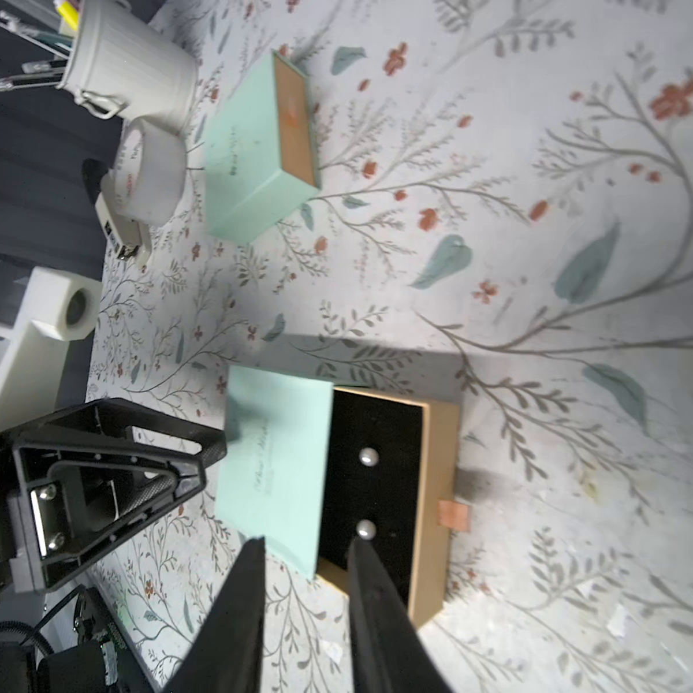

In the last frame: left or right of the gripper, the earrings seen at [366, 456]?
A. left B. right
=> B
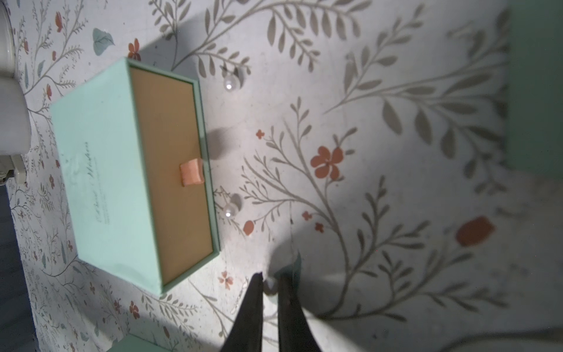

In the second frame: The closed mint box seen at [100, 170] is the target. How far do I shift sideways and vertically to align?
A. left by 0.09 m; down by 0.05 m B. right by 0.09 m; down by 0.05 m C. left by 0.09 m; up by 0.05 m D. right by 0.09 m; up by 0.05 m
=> C
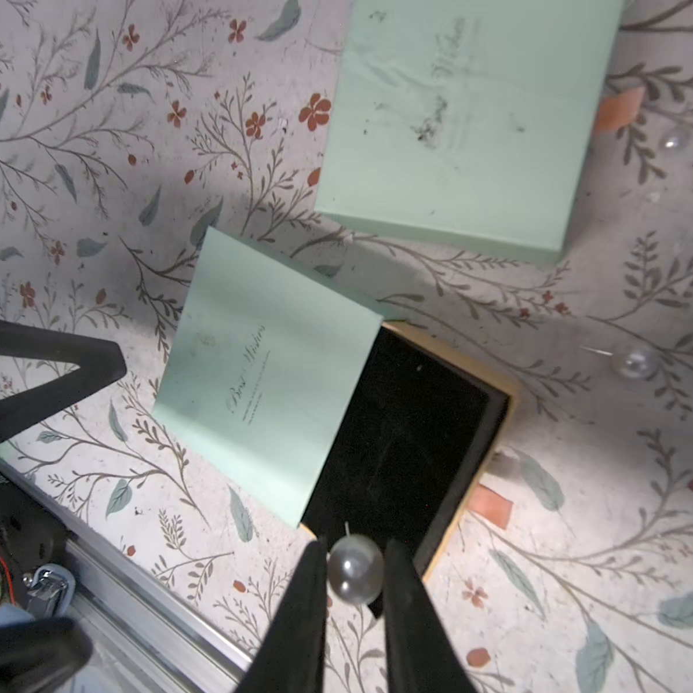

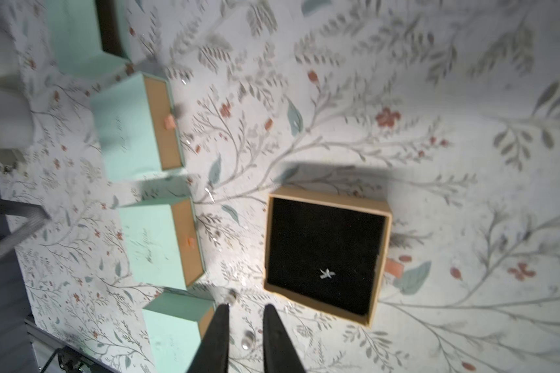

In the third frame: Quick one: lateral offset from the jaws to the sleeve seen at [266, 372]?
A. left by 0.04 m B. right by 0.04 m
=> A
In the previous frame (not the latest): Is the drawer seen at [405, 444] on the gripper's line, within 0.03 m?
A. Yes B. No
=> A
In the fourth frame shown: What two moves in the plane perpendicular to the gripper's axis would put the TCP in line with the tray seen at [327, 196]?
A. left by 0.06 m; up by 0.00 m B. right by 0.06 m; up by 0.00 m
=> B
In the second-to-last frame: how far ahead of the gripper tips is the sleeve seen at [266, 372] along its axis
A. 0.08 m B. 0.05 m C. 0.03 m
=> A
